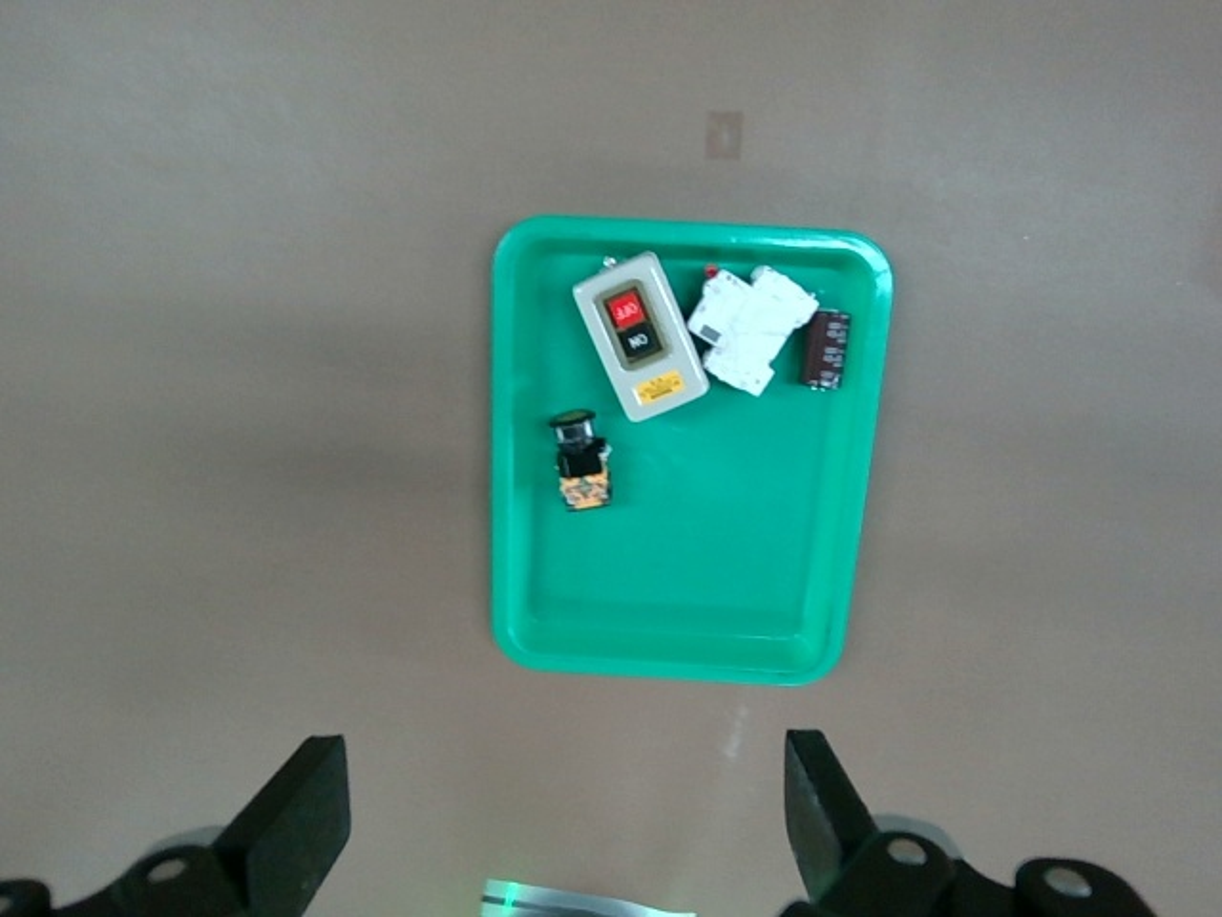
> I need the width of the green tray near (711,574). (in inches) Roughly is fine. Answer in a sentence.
The green tray near (711,574) measures 10 inches across.
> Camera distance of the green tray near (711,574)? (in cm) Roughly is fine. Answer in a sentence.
The camera is separated from the green tray near (711,574) by 57 centimetres.
